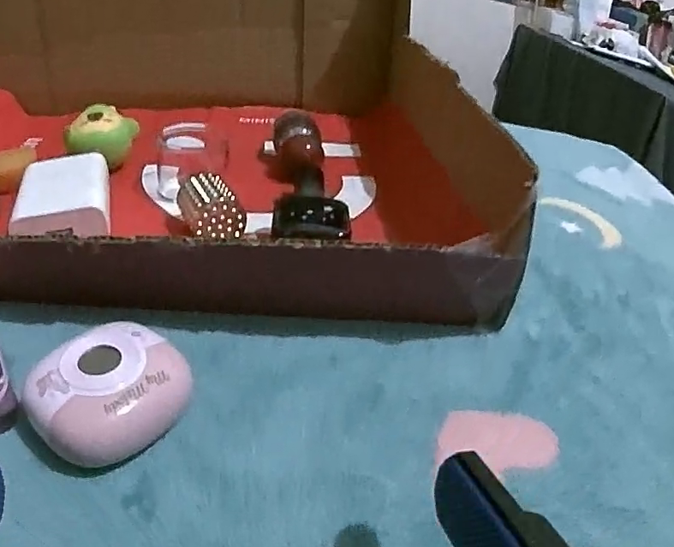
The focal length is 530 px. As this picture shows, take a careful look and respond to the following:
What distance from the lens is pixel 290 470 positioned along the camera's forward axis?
146 millimetres

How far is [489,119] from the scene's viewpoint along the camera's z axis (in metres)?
0.209

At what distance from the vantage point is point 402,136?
1.103 ft

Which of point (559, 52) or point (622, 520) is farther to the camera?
point (559, 52)

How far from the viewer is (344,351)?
0.629ft

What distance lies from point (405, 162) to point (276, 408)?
0.640 ft

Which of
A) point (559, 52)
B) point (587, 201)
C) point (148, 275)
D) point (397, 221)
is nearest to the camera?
point (148, 275)

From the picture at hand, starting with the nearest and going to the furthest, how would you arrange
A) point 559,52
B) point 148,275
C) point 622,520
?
point 622,520 → point 148,275 → point 559,52

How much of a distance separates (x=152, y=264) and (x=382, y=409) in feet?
0.302

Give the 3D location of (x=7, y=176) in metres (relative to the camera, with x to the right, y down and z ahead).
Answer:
(-0.184, -0.059, 0.252)

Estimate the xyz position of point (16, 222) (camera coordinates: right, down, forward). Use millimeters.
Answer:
(-135, -24, 193)

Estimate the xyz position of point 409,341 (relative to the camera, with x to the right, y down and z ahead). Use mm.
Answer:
(29, 26, 201)

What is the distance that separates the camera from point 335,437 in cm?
15.8

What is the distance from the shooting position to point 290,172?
0.975 ft

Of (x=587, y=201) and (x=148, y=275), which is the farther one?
(x=587, y=201)

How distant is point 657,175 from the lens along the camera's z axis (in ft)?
2.641

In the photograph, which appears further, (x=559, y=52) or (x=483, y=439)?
(x=559, y=52)

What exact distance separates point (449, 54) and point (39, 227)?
1352mm

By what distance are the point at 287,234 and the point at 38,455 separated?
0.128 metres

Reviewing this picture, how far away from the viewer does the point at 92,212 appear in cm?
20.5

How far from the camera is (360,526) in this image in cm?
13.3

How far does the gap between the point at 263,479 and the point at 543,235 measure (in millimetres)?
221

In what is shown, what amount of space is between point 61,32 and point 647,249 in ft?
1.482
